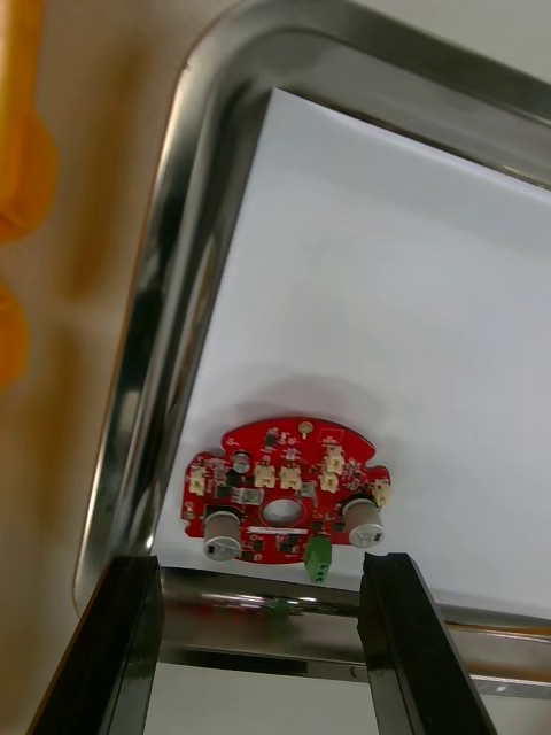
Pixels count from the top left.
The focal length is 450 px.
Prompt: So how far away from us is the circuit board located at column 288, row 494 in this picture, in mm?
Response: ~200 mm

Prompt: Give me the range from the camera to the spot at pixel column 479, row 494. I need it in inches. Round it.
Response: ~9 in

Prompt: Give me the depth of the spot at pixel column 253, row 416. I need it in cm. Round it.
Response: ~20 cm

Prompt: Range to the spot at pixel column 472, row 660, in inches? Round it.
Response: ~9 in

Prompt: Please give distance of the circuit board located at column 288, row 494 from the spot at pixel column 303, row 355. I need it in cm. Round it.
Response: ~6 cm

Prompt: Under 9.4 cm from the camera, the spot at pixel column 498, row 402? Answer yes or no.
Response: No

